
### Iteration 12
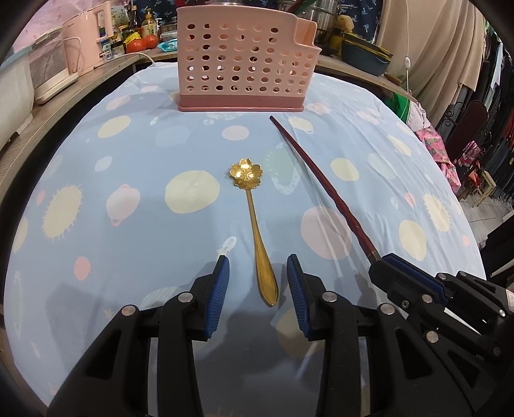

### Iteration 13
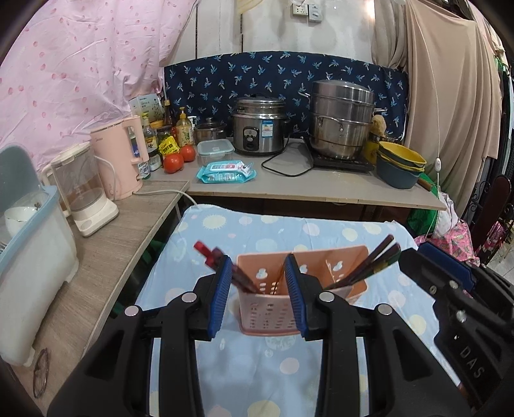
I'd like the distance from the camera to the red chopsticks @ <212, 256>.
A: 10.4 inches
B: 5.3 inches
B: 5.3 inches

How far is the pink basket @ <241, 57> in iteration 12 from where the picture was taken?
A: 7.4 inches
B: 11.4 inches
A: 7.4 inches

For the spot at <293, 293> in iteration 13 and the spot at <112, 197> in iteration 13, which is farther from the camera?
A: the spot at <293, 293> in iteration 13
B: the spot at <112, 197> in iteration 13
B: the spot at <112, 197> in iteration 13

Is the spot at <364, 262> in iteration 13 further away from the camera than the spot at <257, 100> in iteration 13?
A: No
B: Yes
A: No

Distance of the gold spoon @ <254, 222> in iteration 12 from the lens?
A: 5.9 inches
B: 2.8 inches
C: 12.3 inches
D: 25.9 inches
A: 5.9 inches

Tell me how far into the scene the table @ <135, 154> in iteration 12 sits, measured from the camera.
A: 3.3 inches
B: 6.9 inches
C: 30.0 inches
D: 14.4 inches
B: 6.9 inches

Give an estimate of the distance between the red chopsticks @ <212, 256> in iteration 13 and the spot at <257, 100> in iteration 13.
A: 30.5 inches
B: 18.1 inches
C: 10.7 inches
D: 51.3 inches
A: 30.5 inches

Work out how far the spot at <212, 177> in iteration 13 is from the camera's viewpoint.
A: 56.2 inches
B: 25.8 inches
B: 25.8 inches

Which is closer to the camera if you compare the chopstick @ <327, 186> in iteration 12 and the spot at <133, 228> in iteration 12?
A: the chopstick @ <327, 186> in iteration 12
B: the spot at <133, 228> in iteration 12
B: the spot at <133, 228> in iteration 12

